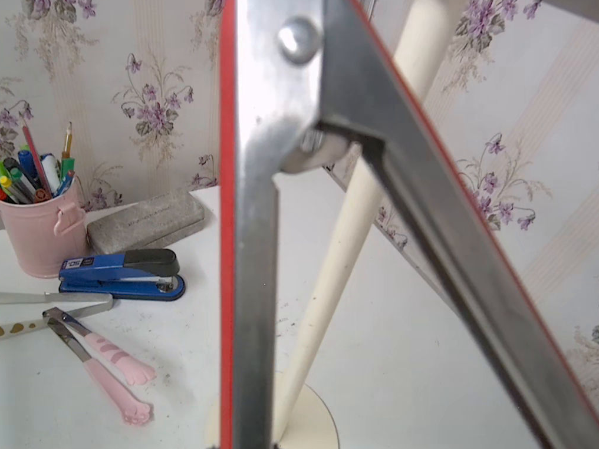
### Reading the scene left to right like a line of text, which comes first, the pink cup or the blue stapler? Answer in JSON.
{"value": "the pink cup"}

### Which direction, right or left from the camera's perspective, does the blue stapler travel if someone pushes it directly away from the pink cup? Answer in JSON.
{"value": "right"}

